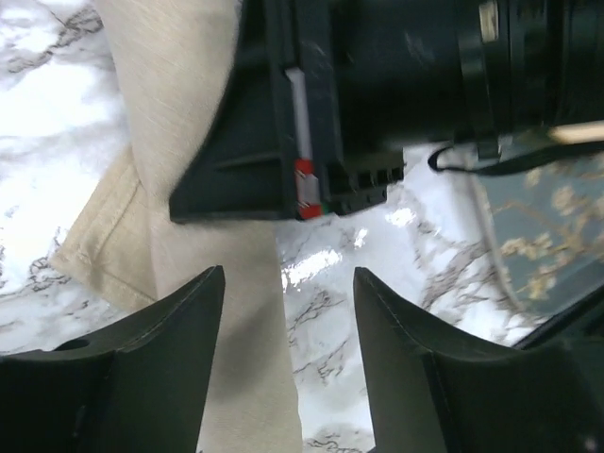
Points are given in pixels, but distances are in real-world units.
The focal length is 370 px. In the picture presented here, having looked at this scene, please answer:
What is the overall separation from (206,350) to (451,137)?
107 millimetres

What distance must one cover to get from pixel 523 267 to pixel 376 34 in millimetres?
255

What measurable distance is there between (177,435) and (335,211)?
0.267 feet

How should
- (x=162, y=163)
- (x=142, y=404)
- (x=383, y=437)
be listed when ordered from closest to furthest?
1. (x=142, y=404)
2. (x=383, y=437)
3. (x=162, y=163)

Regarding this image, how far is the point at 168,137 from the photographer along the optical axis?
17.4 cm

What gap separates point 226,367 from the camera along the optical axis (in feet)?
0.595

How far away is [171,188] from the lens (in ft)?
0.594

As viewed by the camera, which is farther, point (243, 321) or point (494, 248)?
point (494, 248)

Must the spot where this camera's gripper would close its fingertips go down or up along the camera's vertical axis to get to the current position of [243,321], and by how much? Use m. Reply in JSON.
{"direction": "down", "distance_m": 0.026}

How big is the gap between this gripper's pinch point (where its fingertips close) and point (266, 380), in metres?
0.075

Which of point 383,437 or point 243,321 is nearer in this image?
point 383,437

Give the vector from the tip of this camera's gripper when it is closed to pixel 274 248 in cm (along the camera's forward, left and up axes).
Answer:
(4.5, 1.0, 0.9)

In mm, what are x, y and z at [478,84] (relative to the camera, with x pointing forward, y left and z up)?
(101, -48, 40)

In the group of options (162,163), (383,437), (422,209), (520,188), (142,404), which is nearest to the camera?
(142,404)

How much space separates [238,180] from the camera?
15.8cm

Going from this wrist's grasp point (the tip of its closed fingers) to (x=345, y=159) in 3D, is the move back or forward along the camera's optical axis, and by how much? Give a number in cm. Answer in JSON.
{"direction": "back", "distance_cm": 3.4}

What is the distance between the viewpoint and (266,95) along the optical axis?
0.144 meters

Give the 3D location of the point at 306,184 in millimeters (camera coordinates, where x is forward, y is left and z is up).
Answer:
(119, -1, 15)

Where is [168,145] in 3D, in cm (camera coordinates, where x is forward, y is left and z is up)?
(17.5, 6.5, 4.1)

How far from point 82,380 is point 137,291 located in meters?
0.156

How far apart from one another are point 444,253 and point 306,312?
11.3cm

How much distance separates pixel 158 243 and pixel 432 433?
6.16 inches

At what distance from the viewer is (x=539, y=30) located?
9.1 centimetres

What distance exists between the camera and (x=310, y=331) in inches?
9.28

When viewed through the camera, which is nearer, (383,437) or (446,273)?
(383,437)

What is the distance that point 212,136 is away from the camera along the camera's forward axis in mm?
160

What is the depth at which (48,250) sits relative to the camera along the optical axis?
0.186m
